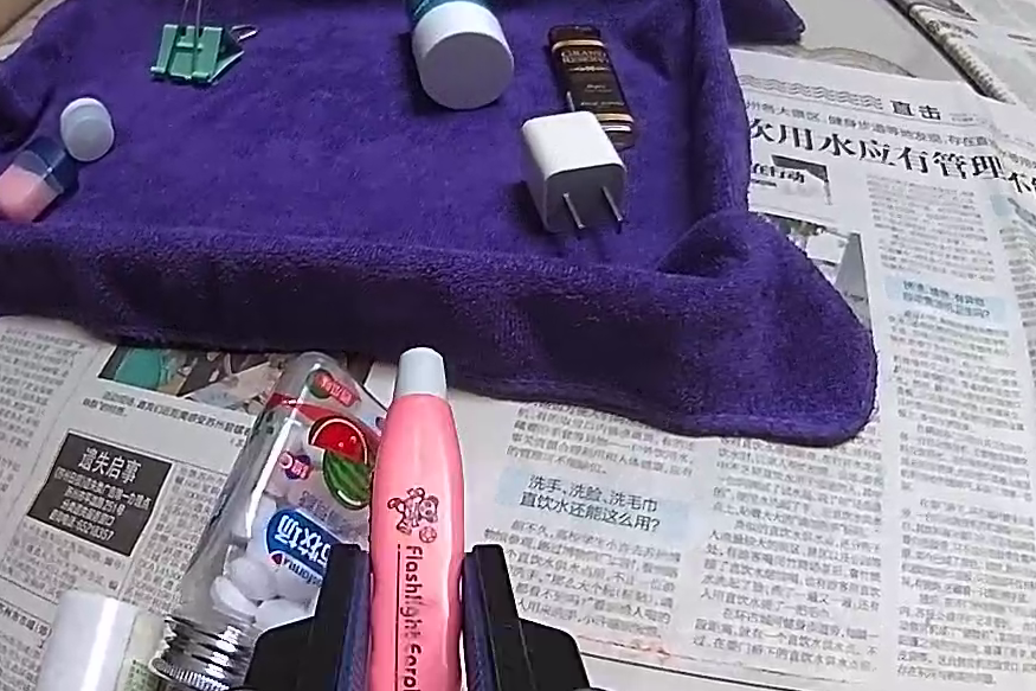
Which appears later when sweeping across the photo from left to right, the dark lighter or the uncapped candy bottle at (x=289, y=523)?
Options: the uncapped candy bottle | the dark lighter
the dark lighter
Suppose the image is a map with north at the top. Is the white-capped jar north of the white charger plug?
Options: yes | no
yes
In a coordinate system for this image where y increases upward, would the white charger plug get a higher y value than the white-capped jar?
Options: yes | no
no
If the image were rotated 180 degrees in its own plane, which side of the white-capped jar would the uncapped candy bottle at (x=289, y=523) be on, left or right?
Options: left | right
right
Suppose the pink-blue capsule at (x=46, y=164) is dragged straight away from the white-capped jar. Which way does it move in the camera's view, left or right?
Options: right | left
left
